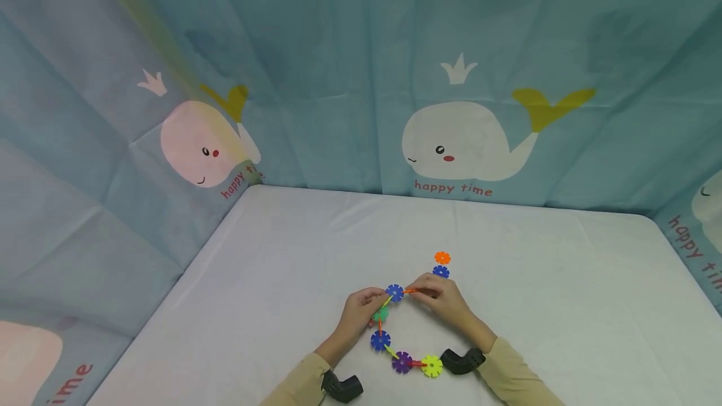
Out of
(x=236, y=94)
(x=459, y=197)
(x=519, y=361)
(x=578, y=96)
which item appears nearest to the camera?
(x=519, y=361)

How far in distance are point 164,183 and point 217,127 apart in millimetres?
200

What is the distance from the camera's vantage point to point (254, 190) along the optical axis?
2.445 ft

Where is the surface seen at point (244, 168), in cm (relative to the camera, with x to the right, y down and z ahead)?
(-34.8, -10.9, 73.6)

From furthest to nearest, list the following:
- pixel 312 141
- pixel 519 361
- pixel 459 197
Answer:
pixel 459 197
pixel 312 141
pixel 519 361

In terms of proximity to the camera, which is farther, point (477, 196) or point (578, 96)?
point (477, 196)

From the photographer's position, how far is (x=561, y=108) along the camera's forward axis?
436mm

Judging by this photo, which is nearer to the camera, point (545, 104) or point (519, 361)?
point (519, 361)

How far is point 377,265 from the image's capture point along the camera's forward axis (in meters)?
0.55

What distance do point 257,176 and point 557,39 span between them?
728 mm

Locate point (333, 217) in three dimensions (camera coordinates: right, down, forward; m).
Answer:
(-0.087, 0.040, 0.665)

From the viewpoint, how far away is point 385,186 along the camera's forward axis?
0.68 m

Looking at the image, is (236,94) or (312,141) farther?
(312,141)

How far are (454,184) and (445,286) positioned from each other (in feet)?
0.95

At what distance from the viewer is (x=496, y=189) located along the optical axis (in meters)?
0.61

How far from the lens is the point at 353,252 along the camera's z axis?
1.911ft

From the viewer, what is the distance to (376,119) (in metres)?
0.52

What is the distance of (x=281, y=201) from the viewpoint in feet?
2.34

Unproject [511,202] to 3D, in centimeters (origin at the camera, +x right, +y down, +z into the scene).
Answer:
(35.3, -0.3, 64.4)

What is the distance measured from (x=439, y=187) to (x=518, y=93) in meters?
0.28

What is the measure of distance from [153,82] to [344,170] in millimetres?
409

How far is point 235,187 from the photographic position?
712 millimetres

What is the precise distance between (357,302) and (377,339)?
0.236 ft
